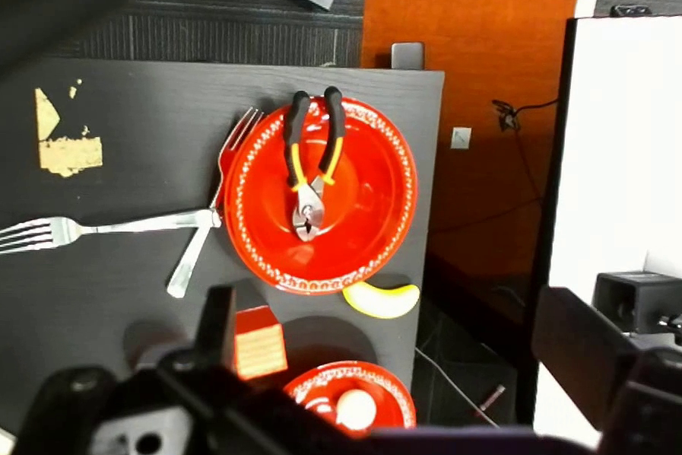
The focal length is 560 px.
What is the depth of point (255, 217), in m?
0.502
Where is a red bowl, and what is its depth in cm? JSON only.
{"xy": [312, 266], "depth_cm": 52.6}
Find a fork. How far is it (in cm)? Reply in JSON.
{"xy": [49, 232], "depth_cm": 48.4}
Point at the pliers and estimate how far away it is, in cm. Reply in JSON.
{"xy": [309, 209], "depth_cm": 51.5}
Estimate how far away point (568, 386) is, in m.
0.141
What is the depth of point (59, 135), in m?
0.467
